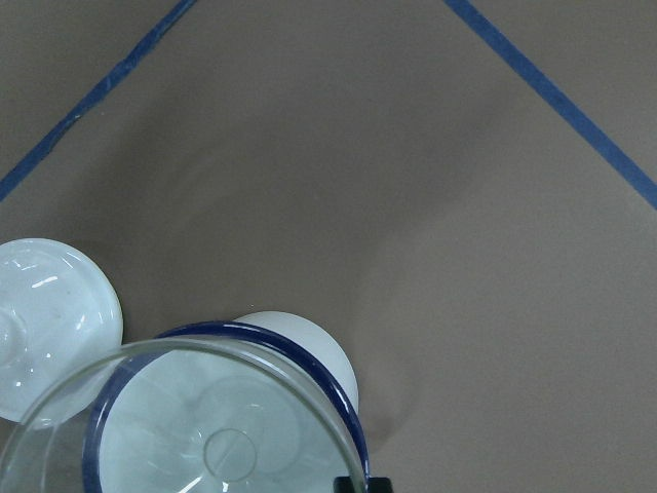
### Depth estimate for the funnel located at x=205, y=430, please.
The camera is separated from the funnel located at x=205, y=430 by 7.5 in.

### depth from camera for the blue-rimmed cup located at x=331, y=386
In this image, the depth of the blue-rimmed cup located at x=331, y=386 is roughly 7.0 in.

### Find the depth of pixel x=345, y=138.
From the viewpoint of this photo, pixel x=345, y=138 is 10.9 in away.

